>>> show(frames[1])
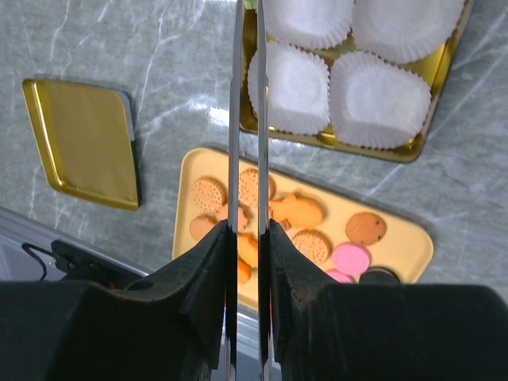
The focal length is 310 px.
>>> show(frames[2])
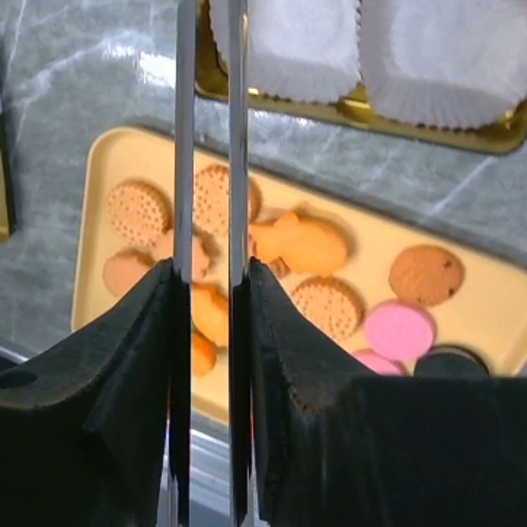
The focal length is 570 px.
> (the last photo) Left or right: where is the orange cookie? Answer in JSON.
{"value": "right"}
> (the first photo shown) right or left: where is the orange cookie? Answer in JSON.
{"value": "right"}
